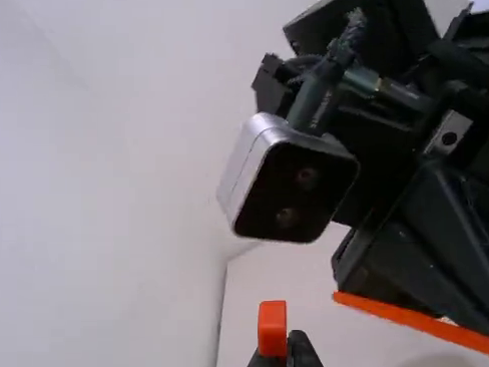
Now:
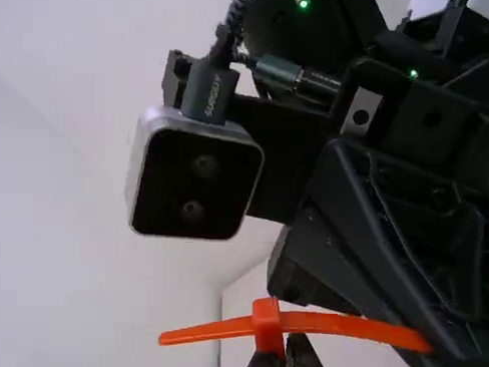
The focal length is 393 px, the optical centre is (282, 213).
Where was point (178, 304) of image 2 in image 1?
[187, 266]
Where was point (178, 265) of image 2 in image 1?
[190, 228]
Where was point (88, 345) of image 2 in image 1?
[101, 293]
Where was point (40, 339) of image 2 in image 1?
[57, 281]
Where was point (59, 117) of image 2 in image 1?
[91, 65]
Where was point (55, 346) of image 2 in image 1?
[70, 289]
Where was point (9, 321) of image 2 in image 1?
[30, 259]
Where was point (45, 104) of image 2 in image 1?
[78, 50]
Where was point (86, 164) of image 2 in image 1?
[112, 116]
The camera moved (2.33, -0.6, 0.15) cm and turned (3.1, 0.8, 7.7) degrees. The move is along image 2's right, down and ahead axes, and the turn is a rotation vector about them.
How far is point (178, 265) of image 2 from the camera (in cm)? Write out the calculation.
Match in image 1: (190, 228)
Lens distortion: small
Without the rotation = (190, 228) rotated by (-3.1, -0.8, -7.7) degrees = (188, 262)
Disparity in x = 188 - 178 = 10 px
Pixels from centre = 188 - 282 = -94 px
Depth = (focal length × move right - pixels from centre × move ahead) / disparity = (393 × 2.33 - (-94) × 0.15) / 10 = (915.69 - (-14.1)) / 10 = 929.79 / 10 = 93.0 cm
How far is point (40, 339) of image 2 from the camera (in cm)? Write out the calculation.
Match in image 1: (57, 281)
Lens distortion: small
Without the rotation = (57, 281) rotated by (-3.1, -0.8, -7.7) degrees = (60, 334)
Disparity in x = 60 - 40 = 20 px
Pixels from centre = 60 - 282 = -222 px
Depth = (focal length × move right - pixels from centre × move ahead) / disparity = (393 × 2.33 - (-222) × 0.15) / 20 = (915.69 - (-33.3)) / 20 = 948.99 / 20 = 47.4 cm
